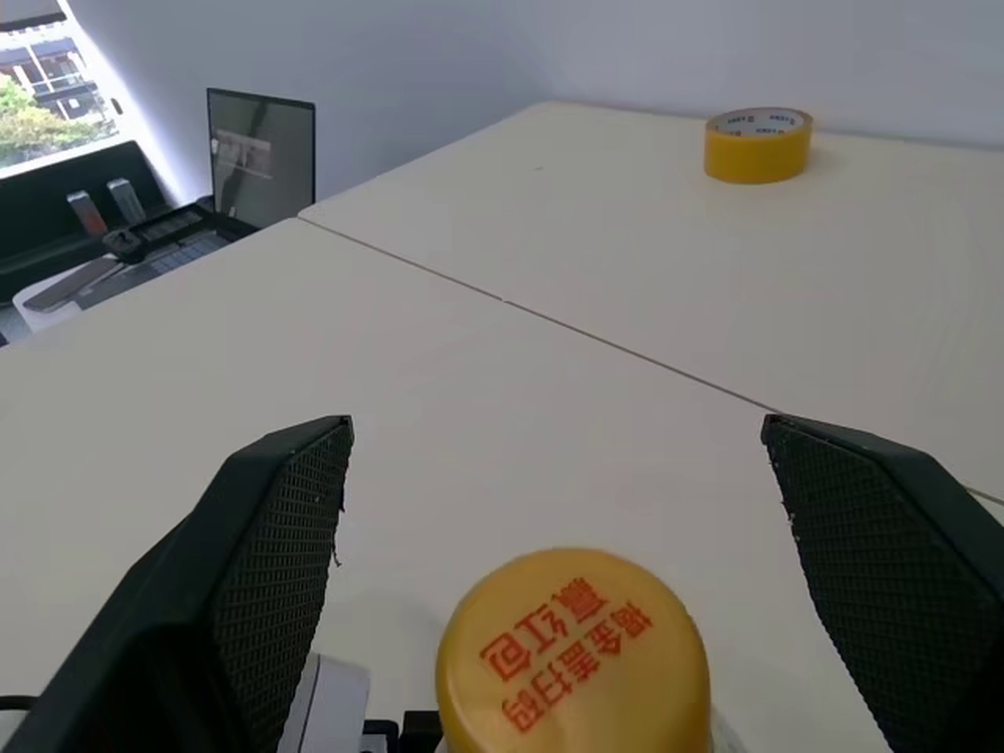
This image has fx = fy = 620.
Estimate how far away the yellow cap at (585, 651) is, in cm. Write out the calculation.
Real span ≈ 3.4 cm
Edges: (440, 651), (703, 651)
Span in the image = 703 - 440 = 263 px
Depth = focal length × real span / span in the image = 620 × 3.4 / 263 = 8.0 cm
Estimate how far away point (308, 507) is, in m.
0.08
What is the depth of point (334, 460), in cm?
9.6
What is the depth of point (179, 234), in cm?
94.2
